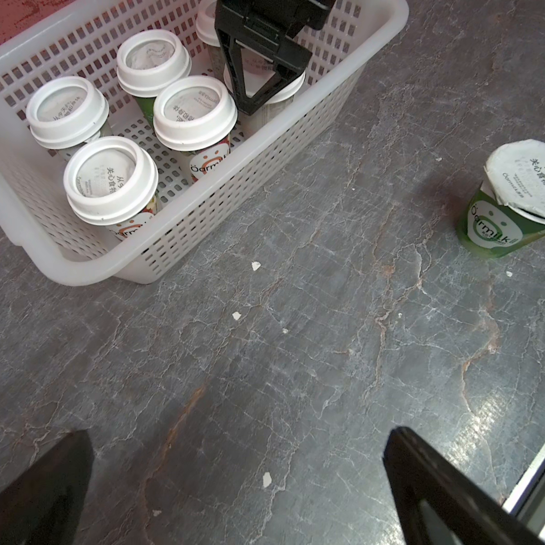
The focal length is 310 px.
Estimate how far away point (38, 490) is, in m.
0.071
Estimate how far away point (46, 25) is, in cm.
29.4
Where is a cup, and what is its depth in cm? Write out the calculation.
Position in the image: (152, 53)
Endpoints: (127, 92), (185, 49)
Apparent size = √((185 − 127)² + (92 − 49)²) = 72 px
True size ≈ 6.6 cm
Distance = focal length × true size / apparent size = 310 × 6.6 / 72 = 28.4 cm
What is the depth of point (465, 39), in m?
0.388
